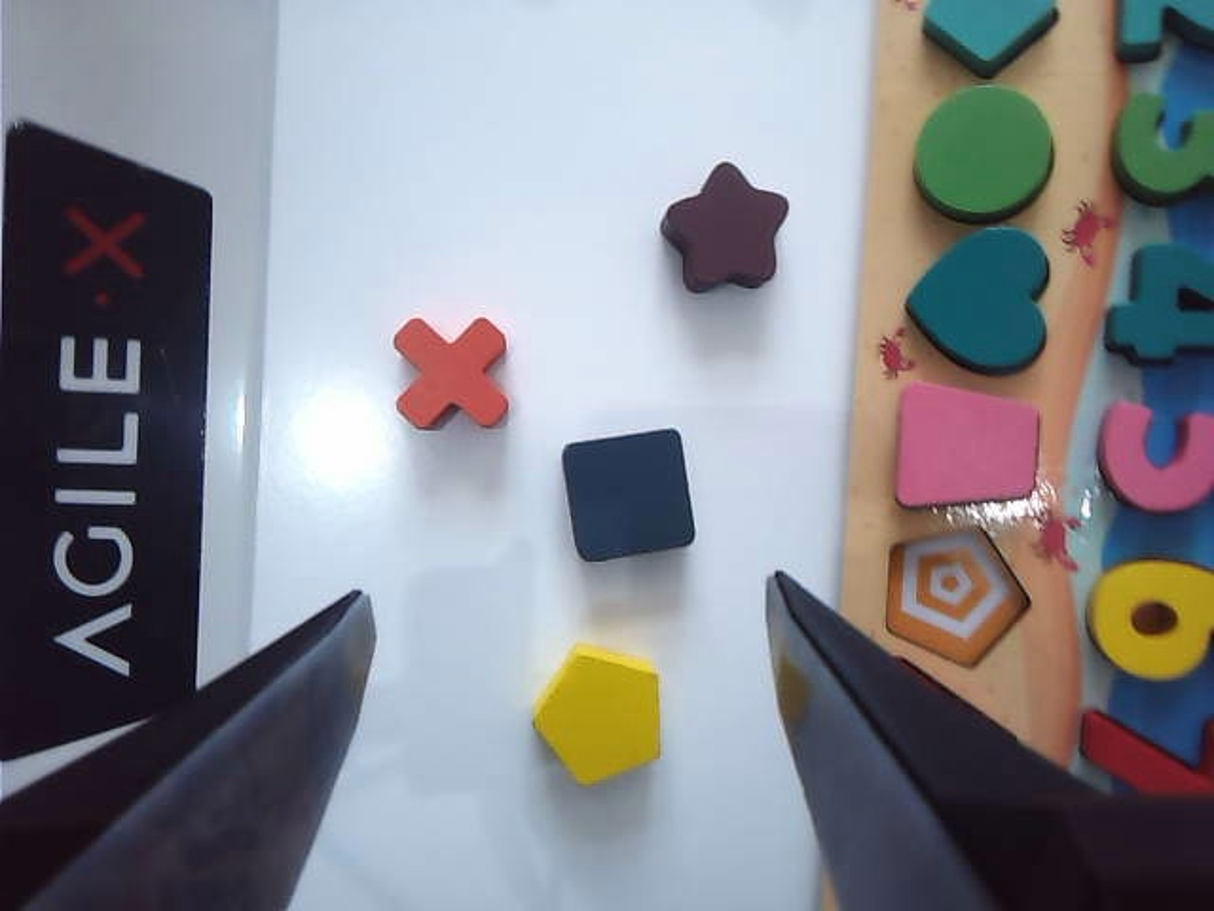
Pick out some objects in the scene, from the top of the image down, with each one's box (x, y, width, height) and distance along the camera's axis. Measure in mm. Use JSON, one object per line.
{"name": "wooden puzzle board", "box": [842, 0, 372, 765], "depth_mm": 219}
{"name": "green circle block", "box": [914, 84, 139, 140], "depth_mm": 219}
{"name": "green number three", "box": [1113, 93, 101, 112], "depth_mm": 210}
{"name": "dark purple star block", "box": [662, 163, 127, 129], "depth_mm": 223}
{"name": "teal heart block", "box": [907, 228, 142, 148], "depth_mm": 219}
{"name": "red cross block", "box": [395, 317, 113, 112], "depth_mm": 217}
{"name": "pink number block", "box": [895, 383, 144, 124], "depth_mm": 220}
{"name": "pink number block", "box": [1098, 400, 116, 112], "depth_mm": 207}
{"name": "dark blue square block", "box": [561, 429, 133, 133], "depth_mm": 221}
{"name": "yellow pentagon block", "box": [535, 643, 125, 143], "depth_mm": 220}
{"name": "red cross block", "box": [1081, 710, 133, 85], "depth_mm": 212}

